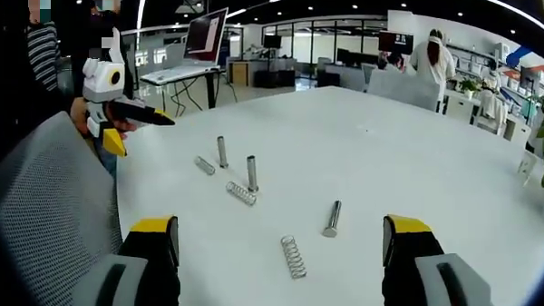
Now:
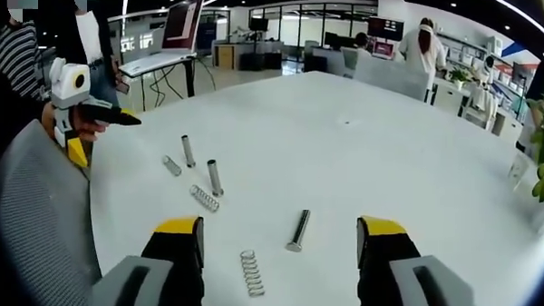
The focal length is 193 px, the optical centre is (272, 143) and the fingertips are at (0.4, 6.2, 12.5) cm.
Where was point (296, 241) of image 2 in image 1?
[332, 227]
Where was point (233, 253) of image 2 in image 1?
[273, 239]
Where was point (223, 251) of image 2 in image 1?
[263, 238]
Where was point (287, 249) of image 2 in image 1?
[323, 235]
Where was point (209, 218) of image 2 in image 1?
[247, 210]
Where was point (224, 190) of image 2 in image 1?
[259, 186]
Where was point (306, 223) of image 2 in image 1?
[339, 213]
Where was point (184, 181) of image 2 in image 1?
[218, 179]
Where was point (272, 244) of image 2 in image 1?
[309, 231]
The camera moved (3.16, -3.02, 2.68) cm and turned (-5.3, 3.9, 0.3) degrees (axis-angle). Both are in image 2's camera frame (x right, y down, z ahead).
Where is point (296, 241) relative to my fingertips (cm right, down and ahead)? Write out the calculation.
Match in image 1: (332, 227)
Lens distortion: noticeable, but triangulation still works here
Without the rotation = (332, 227) rotated by (5.3, -3.9, -0.3) degrees = (316, 205)
Shift in y = 205 - 241 = -36 px
Pixels from centre = 205 - 143 = 62 px
Depth = (focal length * move down - pixels from centre * move ahead) / shift = (193 * (-3.02) - 62 * 2.68) / (-36) = (-582.86 - 166.16) / (-36) = -749.02 / (-36) = 20.8 cm
Right of the camera: about 2.9 cm
Down from the camera: about 11.7 cm
Offset = (right, down, depth) - fingertips = (2.9, 11.7, 20.8) - (0.4, 6.2, 12.5) = (2.5, 5.5, 8.3) cm
Between the fingers? no
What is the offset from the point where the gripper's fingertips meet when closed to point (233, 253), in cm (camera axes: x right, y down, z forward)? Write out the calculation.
Match in image 1: (273, 239)
Lens distortion: too large to triangulate
Depth: about 18.8 cm
Right of the camera: about -4.4 cm
Down from the camera: about 12.5 cm
Offset = (right, down, depth) - fingertips = (-4.4, 12.5, 18.8) - (0.4, 6.2, 12.5) = (-4.8, 6.3, 6.3) cm
Between the fingers? no
